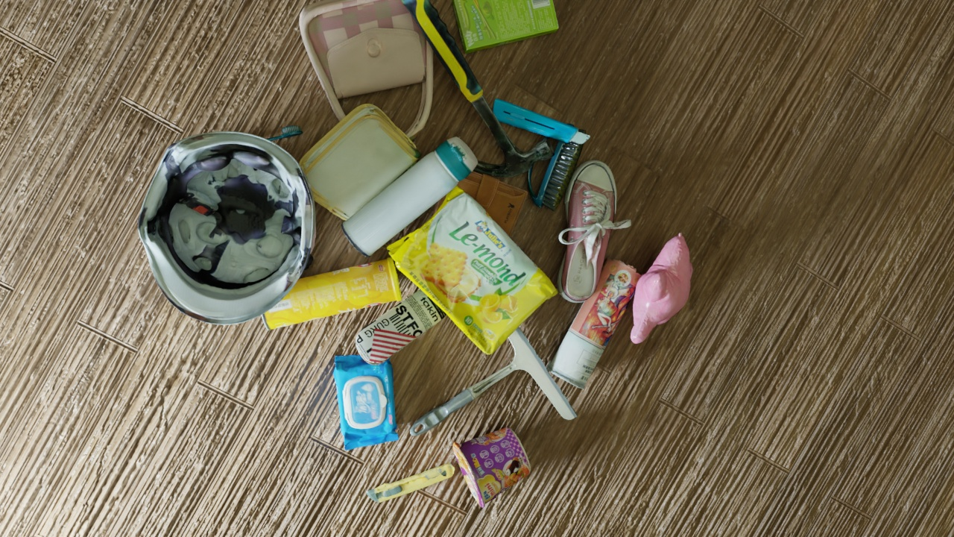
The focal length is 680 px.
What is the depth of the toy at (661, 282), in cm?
110.9
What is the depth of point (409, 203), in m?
1.000
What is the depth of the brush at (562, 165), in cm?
111.0
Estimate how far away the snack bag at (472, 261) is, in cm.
107.4
